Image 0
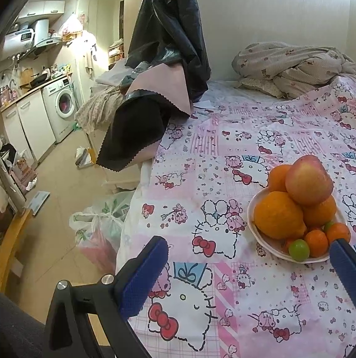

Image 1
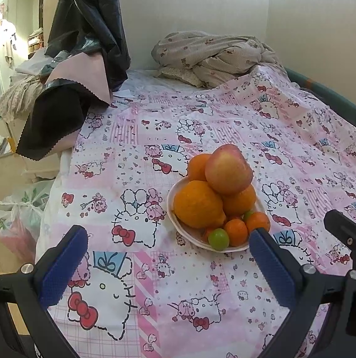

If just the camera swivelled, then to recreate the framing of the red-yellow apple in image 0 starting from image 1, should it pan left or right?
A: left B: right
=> A
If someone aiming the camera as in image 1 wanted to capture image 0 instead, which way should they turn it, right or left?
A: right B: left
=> B
